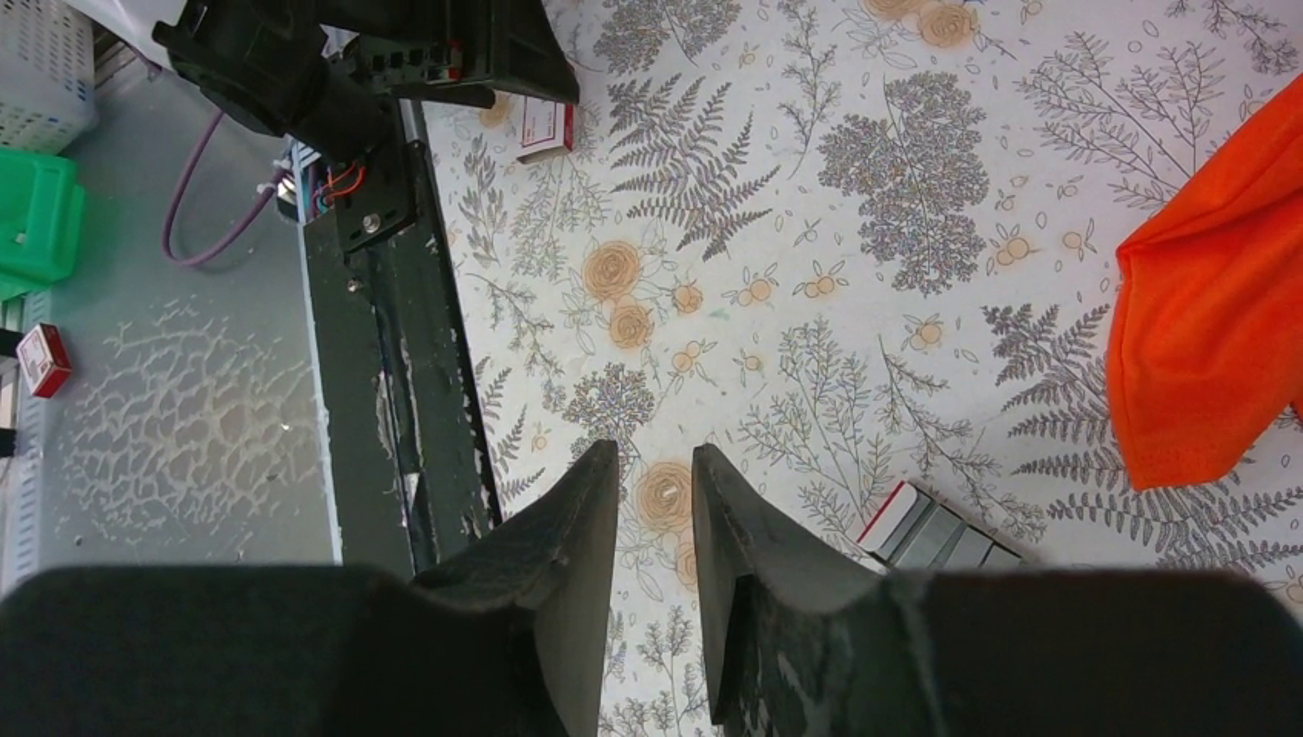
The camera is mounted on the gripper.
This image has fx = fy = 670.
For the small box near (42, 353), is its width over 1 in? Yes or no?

yes

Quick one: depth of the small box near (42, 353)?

0.624 m

